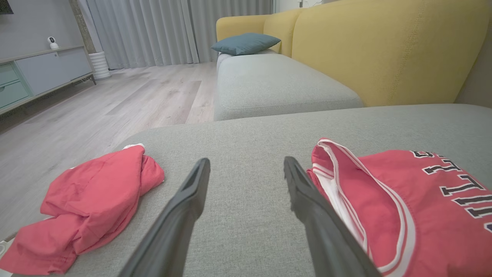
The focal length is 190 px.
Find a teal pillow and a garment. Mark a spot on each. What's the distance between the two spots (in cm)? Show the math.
Teal pillow: pixel (248, 43), depth ≈ 160.0 cm
Garment: pixel (96, 191), depth ≈ 24.3 cm
Difference across the image ≈ 97.0 cm
Depth difference = 160.0 − 24.3 = 135.7 cm
Total distance = √(difference across the image² + depth difference²) = √(97.0² + 135.7²) = 166.8 cm
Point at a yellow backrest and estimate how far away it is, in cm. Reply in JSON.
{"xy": [395, 47], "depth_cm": 58.7}
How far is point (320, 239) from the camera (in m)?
0.06
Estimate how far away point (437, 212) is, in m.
0.19
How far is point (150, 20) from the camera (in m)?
3.10
